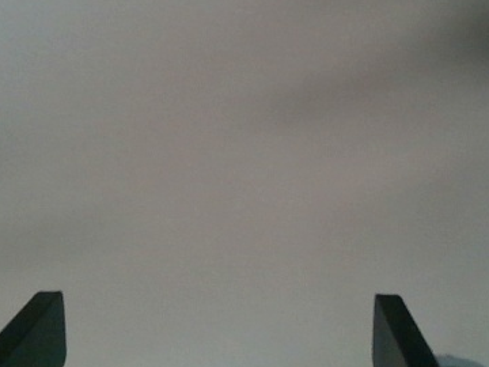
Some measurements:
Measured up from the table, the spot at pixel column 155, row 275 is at 0 inches.
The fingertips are 11 inches off the table.
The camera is 16 inches above the table.
